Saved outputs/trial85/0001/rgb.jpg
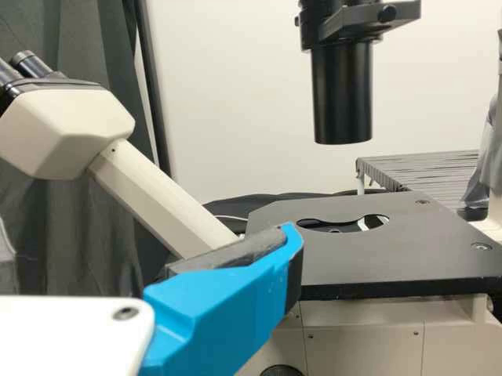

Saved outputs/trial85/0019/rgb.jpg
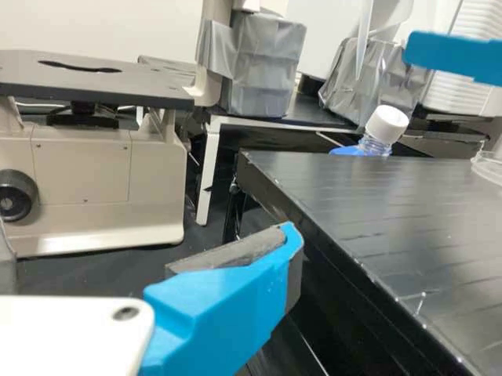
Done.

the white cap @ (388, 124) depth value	365 millimetres.
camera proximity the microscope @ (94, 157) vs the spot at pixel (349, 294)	The spot at pixel (349, 294).
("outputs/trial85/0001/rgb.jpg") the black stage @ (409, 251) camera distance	254 millimetres.
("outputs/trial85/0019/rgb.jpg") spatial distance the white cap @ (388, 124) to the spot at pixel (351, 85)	154 millimetres.
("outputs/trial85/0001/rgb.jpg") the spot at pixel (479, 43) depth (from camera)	1111 millimetres.
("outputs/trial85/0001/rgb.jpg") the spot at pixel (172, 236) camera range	300 millimetres.
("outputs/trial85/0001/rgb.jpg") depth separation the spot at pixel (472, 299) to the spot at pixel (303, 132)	985 millimetres.
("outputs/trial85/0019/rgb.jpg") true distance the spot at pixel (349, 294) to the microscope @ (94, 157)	296 millimetres.
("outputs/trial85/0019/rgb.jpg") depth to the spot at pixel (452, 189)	304 millimetres.
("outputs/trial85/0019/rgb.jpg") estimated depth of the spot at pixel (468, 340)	133 millimetres.
